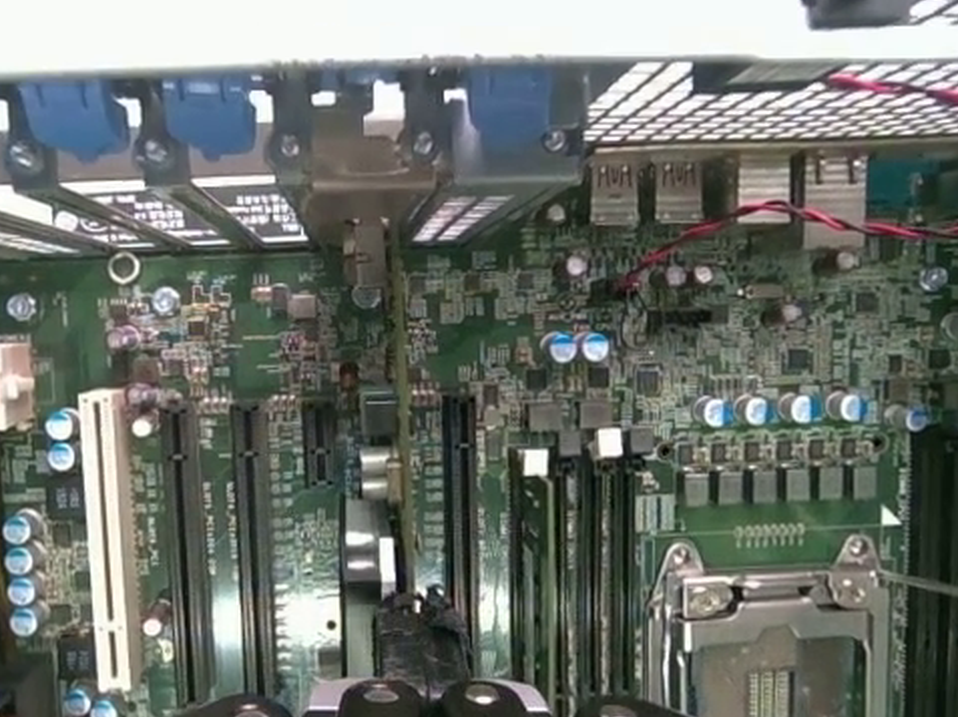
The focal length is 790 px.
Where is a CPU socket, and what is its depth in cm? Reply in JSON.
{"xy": [766, 651], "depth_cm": 24.2}
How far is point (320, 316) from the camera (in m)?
0.231
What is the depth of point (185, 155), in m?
0.122
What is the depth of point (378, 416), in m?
0.181
